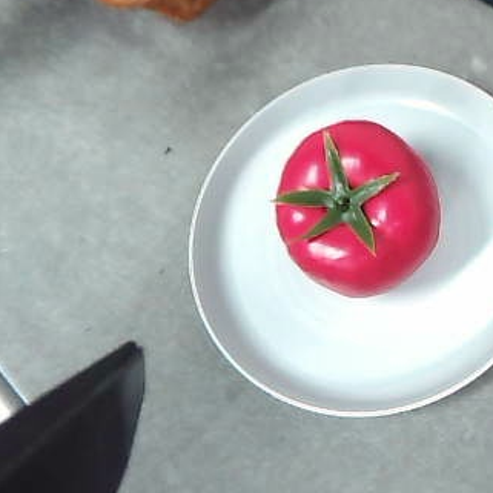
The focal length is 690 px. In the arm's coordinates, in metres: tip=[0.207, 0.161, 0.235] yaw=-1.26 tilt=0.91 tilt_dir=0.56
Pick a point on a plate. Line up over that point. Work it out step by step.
Plate: at (469, 307)
Going straight down, the gripper lands at: (471, 487)
Offset right in the image ≈ 0.008 m
Offset up in the image ≈ 0.077 m
Image right, in the arm's axes = (cos(yaw), sin(yaw)) = (cos(-1.26), sin(-1.26)) = (0.306, -0.952)
Image up, in the arm's axes = (-sin(yaw), cos(yaw)) = (0.952, 0.306)
Move = offset right × image right + offset up × image up = 0.008 × (0.306, -0.952) + 0.077 × (0.952, 0.306) = (0.076, 0.016) m
Goal = tip + move = (0.207, 0.161) + (0.076, 0.016) = (0.283, 0.177) m
Length of the move = √(0.076² + 0.016²) = 0.078 m
Lined up before moving (within 0.02 m)? 0.078 ≥ 0.02, so no
